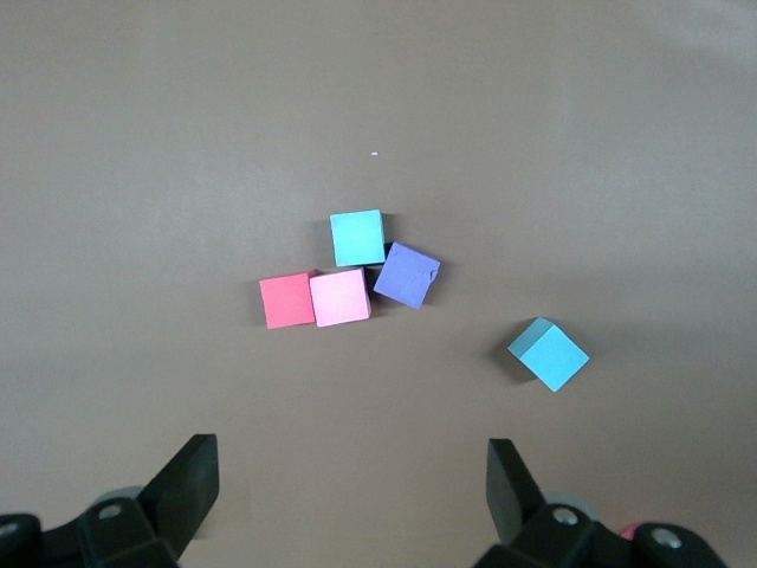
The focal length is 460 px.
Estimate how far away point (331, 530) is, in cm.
64.2
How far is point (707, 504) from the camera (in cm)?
61.7
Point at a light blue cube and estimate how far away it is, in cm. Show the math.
Pixel: (542, 348)
Edge pixels: (525, 331), (572, 376)
Size in the image = √((572 − 525)² + (376 − 331)²) = 65 px
Real size ≈ 7.6 cm
Depth = focal length × real size / size in the image = 460 × 7.6 / 65 = 53.8 cm
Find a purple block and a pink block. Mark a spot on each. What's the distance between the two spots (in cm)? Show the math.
Purple block: pixel (408, 272), depth ≈ 54.4 cm
Pink block: pixel (340, 296), depth ≈ 54.9 cm
Difference across the image ≈ 8.6 cm
Depth difference = 54.9 − 54.4 = 0.5 cm
Distance = √(difference across the image² + depth difference²) = √(8.6² + 0.5²) = 8.6 cm
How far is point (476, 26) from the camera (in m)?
0.566
